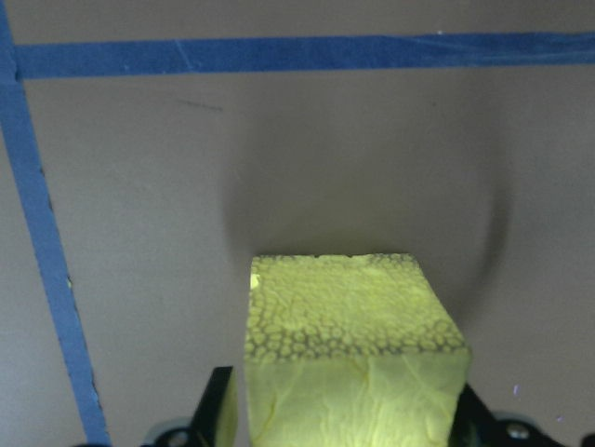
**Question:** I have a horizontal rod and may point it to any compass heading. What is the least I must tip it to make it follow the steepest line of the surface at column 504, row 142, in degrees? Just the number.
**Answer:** 0

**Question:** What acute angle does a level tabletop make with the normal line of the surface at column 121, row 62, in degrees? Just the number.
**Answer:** 90

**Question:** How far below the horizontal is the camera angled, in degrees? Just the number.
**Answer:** 68

